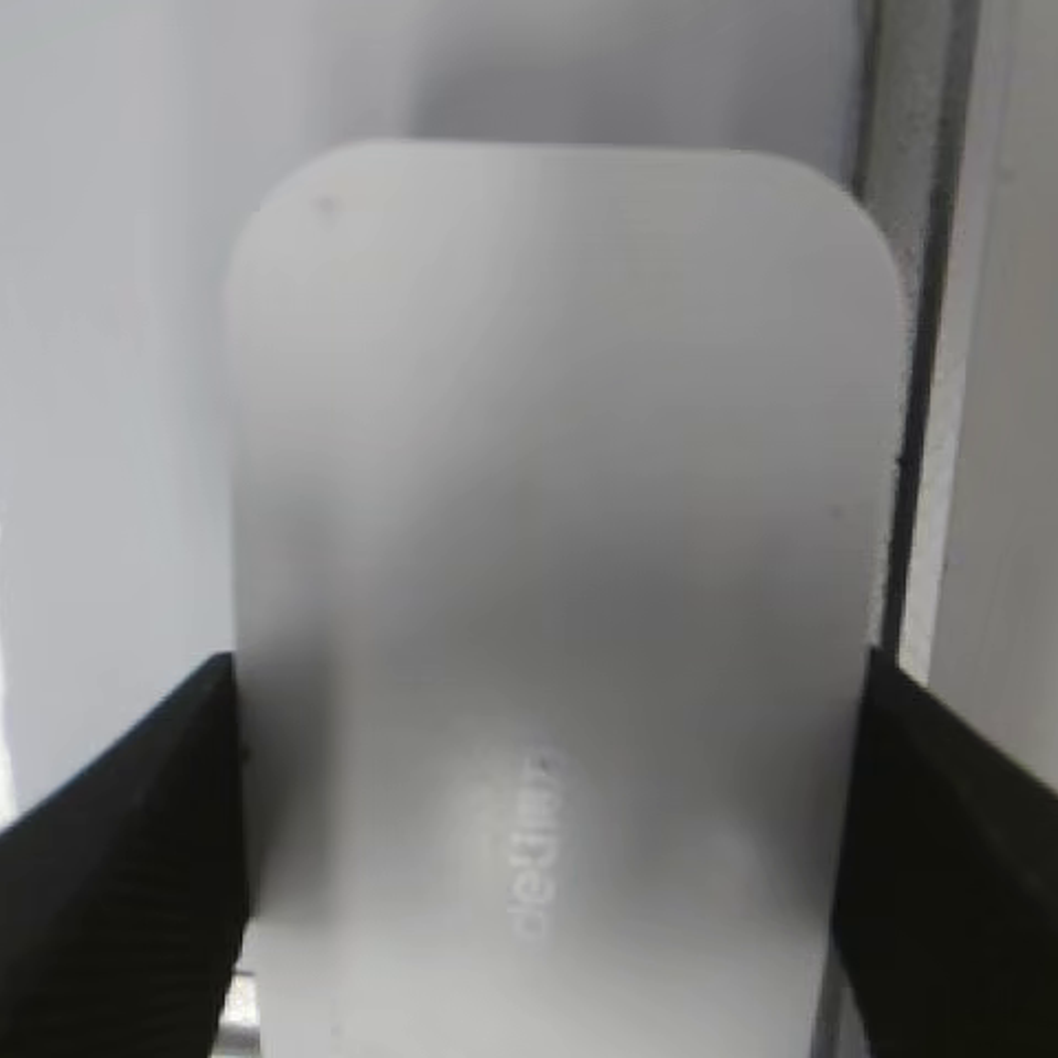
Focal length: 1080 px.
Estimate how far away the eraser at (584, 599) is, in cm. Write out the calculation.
Physical span: about 5.9 cm
Edges: (239, 599), (869, 599)
Span in pixels = 869 - 239 = 630 px
Depth = focal length * physical span / span in pixels = 1080 * 5.9 / 630 = 10.1 cm
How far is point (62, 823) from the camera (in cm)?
8.2
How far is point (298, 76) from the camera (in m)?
0.155
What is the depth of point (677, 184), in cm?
9.3
